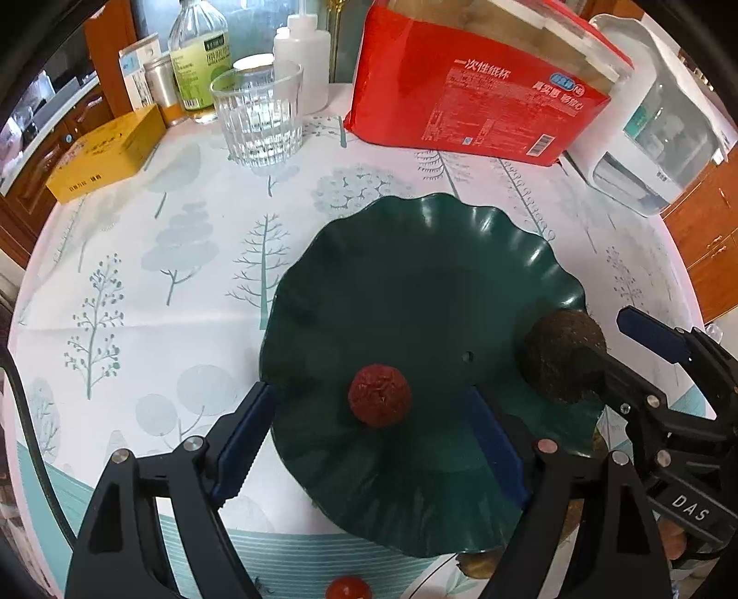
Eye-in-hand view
For a two-finger grasp, how wide is the red lychee? Tell me briefly. The red lychee measures 33 mm across.
What's the distance to the red paper-cup pack from the camera position? Use a full sentence. The picture puts the red paper-cup pack at a depth of 173 mm.
Which is the more faraway one, the red lychee or the dark green wavy-rimmed plate? Use a full sentence. Between the red lychee and the dark green wavy-rimmed plate, the more distant from the lens is the dark green wavy-rimmed plate.
